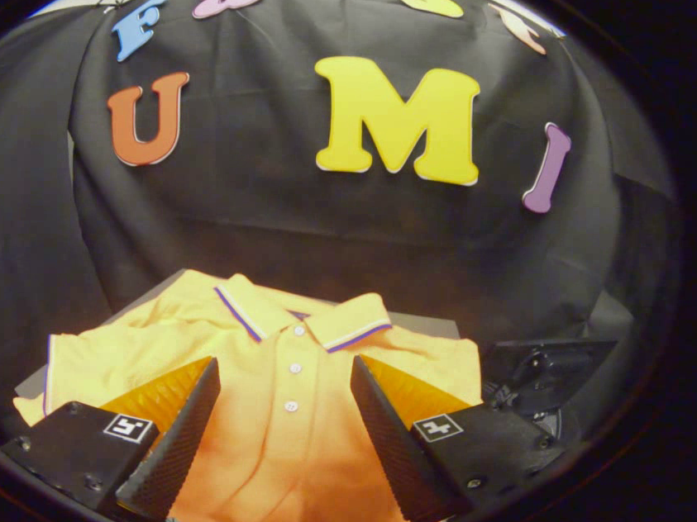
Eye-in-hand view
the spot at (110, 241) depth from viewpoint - 670 mm
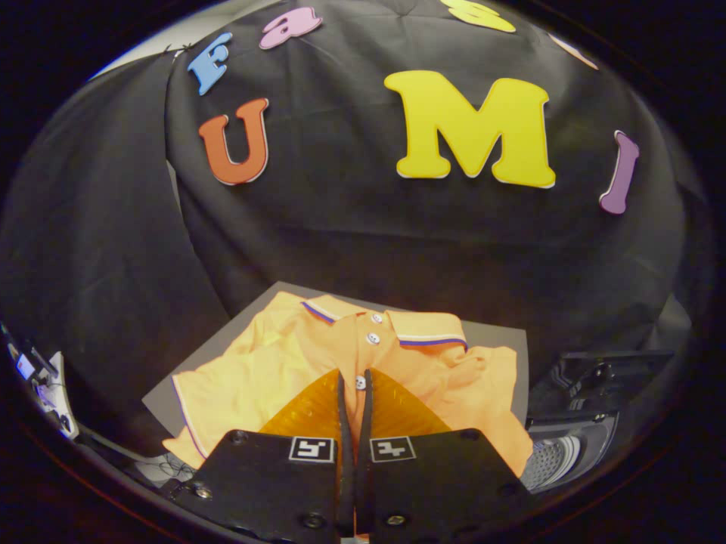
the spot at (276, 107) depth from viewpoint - 491 mm
